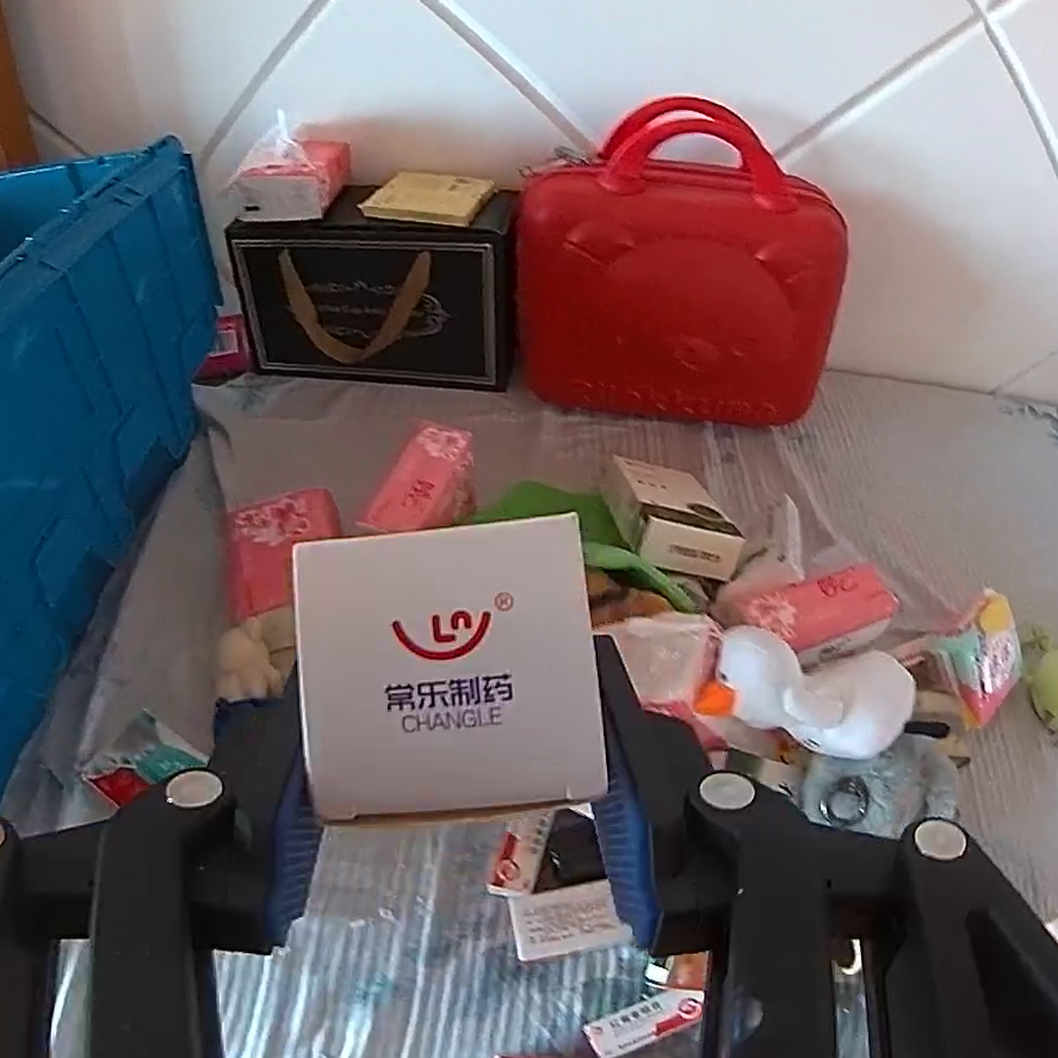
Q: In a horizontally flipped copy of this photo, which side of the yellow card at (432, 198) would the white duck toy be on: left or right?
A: left
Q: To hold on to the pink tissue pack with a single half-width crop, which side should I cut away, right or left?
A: right
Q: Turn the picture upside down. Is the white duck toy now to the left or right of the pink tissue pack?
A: left
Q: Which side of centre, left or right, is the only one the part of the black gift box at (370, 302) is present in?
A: left
